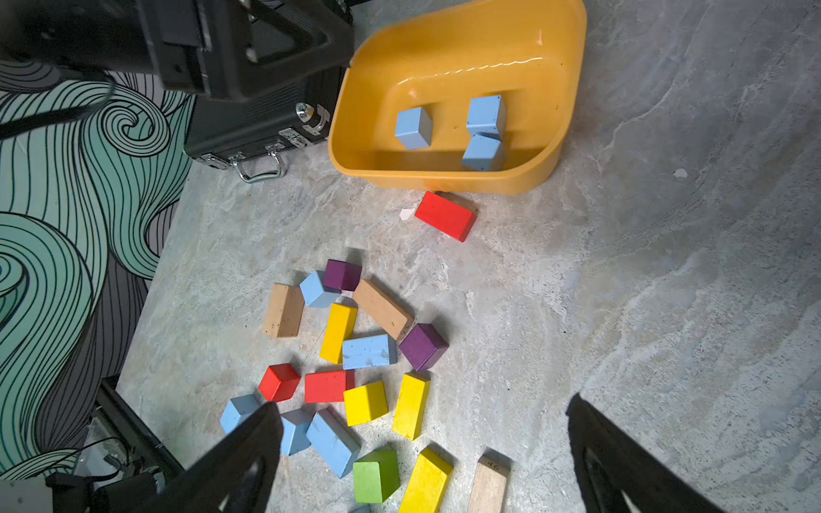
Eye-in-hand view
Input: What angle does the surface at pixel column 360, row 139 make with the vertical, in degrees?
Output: 13°
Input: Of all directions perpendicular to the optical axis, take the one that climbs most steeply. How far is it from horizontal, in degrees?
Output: 30°
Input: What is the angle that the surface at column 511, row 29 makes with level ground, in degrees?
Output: 80°
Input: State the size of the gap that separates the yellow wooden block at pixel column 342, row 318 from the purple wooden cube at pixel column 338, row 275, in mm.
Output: 16 mm
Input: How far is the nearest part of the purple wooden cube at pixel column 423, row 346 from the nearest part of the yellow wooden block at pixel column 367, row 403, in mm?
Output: 49 mm
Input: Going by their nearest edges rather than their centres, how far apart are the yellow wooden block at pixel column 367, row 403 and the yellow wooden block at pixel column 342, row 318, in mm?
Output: 38 mm
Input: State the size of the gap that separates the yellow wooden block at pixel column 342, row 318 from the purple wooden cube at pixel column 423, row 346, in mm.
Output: 82 mm
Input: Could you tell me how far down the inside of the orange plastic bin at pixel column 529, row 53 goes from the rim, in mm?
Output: 61 mm
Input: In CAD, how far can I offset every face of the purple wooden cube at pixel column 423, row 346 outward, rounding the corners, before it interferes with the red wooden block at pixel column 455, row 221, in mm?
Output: 82 mm
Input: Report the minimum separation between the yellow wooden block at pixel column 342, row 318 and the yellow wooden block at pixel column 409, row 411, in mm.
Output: 79 mm
